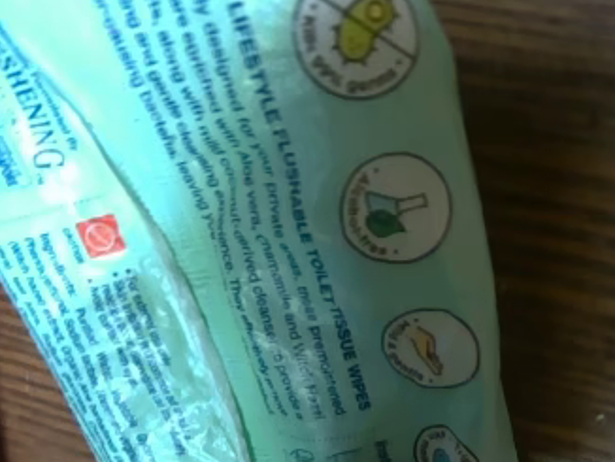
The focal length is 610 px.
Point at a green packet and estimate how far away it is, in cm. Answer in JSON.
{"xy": [197, 121], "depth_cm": 6.9}
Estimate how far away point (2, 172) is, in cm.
7.5
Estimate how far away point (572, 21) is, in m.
0.085
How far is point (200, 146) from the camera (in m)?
0.071
